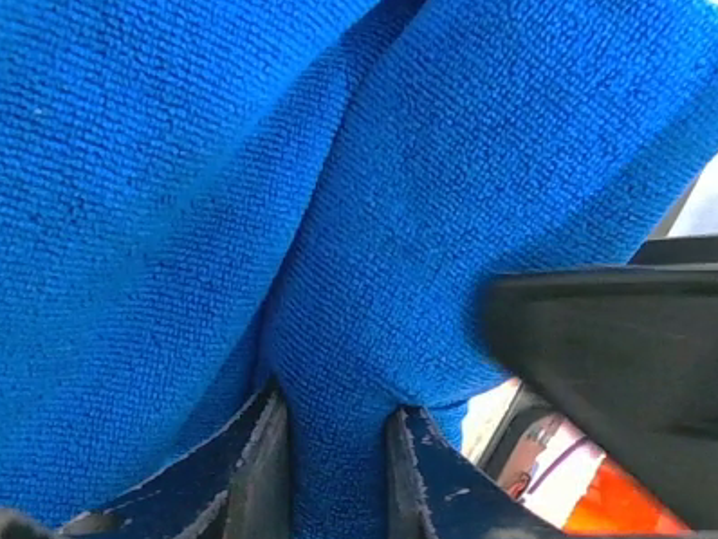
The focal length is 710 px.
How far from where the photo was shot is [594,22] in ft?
0.348

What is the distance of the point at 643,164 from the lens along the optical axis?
0.374 ft

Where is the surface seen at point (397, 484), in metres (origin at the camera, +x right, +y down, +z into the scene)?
(0.005, 0.030, 0.096)

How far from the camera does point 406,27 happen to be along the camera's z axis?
0.398ft

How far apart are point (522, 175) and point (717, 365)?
4.1cm

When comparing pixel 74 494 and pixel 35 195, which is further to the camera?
pixel 74 494

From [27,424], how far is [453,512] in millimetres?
67

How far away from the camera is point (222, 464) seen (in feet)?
0.308

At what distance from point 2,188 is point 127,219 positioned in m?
0.018

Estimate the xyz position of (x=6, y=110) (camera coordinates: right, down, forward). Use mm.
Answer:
(-41, -18, 83)

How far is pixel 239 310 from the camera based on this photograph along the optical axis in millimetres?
125

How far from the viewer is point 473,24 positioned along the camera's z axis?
11.2 centimetres

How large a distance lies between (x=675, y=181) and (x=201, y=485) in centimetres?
8.8

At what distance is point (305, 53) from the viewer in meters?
0.109

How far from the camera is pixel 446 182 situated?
4.56 inches

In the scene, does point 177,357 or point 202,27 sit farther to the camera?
point 177,357

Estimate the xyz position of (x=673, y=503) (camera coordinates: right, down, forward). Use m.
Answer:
(0.049, 0.037, 0.107)

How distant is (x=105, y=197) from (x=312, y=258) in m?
0.042

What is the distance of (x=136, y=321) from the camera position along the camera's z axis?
112 millimetres

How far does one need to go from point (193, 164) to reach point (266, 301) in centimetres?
3.9

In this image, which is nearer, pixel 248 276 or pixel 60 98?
pixel 60 98
